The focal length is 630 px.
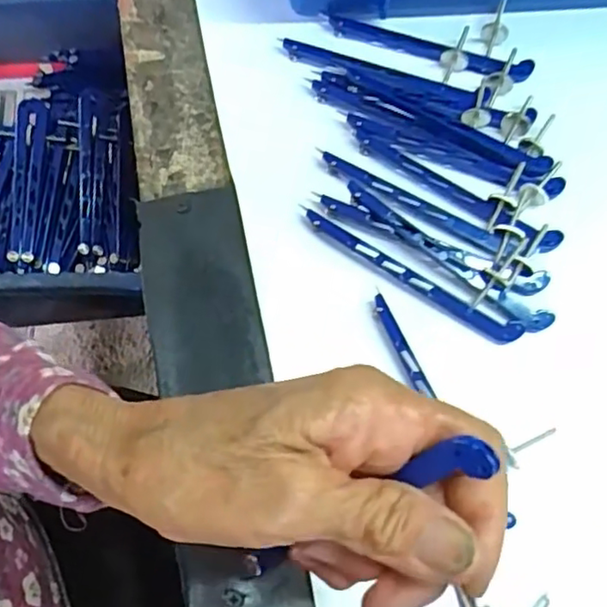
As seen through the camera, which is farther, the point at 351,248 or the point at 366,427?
the point at 351,248

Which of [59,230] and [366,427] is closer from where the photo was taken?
[366,427]

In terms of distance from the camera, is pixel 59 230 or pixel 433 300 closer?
pixel 433 300

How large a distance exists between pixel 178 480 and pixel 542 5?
14.77 inches

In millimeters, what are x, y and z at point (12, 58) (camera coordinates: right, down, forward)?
(-277, -232, 606)

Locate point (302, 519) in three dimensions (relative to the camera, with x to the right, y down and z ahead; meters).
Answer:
(0.000, 0.053, 0.150)

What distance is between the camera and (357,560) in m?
0.179

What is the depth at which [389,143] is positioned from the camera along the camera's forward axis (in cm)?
35.6

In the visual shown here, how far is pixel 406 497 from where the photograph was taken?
0.167m

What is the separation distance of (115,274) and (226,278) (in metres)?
0.151

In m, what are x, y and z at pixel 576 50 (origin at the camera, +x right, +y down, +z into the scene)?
(0.159, -0.147, 0.389)

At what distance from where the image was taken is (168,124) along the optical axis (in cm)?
36.6

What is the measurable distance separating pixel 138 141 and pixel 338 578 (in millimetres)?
267

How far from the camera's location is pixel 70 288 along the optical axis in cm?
43.3

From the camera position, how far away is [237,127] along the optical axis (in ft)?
1.413

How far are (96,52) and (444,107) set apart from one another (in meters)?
0.353

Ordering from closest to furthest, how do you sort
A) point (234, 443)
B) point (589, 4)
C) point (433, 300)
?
point (234, 443)
point (433, 300)
point (589, 4)

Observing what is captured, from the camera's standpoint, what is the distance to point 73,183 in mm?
479

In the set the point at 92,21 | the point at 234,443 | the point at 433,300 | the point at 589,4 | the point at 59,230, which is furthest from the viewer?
the point at 92,21

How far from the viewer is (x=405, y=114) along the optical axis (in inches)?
14.29

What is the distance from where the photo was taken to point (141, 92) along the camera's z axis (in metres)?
0.376

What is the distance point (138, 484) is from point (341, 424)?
0.055 m

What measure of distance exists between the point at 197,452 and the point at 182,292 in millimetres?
172
